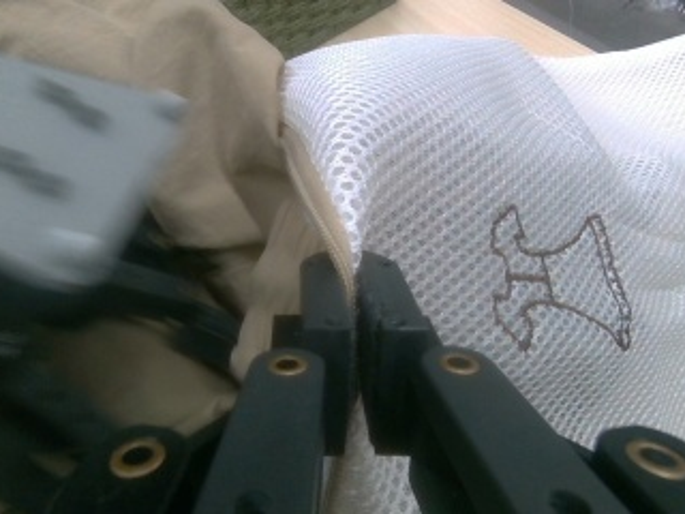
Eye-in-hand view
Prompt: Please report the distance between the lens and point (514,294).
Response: Approx. 0.187 m

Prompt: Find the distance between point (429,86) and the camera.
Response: Approx. 0.182 m

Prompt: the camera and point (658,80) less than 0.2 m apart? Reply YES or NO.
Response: NO

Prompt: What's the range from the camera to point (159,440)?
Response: Approx. 0.058 m

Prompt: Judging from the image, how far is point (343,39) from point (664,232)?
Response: Approx. 0.285 m

